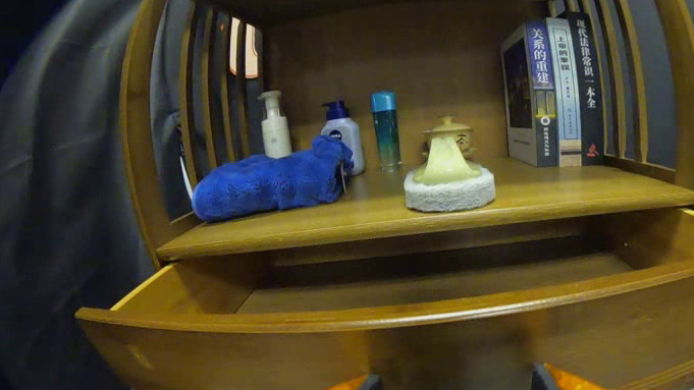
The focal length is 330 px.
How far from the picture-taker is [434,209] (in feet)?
0.831

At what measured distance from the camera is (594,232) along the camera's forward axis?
1.279 ft

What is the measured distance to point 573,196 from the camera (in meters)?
0.236

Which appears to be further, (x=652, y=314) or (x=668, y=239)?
(x=668, y=239)

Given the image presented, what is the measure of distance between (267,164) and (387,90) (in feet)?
1.047

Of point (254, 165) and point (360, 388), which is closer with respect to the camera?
point (360, 388)

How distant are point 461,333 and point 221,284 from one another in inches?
13.35

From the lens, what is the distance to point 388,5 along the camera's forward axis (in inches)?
21.26

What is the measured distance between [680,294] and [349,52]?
62.4 centimetres

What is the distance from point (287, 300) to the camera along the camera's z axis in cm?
40.3

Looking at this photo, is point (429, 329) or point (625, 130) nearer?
point (429, 329)

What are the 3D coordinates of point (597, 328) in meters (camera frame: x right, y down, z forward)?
(0.103, 0.063, 0.100)

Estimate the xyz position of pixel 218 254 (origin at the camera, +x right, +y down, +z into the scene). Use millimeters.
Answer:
(-124, 56, 295)

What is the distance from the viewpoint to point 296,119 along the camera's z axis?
2.043 ft

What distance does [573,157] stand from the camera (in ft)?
1.238

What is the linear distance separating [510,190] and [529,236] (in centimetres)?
20.9

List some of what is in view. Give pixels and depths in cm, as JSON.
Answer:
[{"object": "blue towel", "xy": [268, 183], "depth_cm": 34.5}, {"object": "drawer", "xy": [441, 329], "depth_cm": 11.3}, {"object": "teapot", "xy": [447, 154], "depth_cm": 26.2}]

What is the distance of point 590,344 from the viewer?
0.101 m
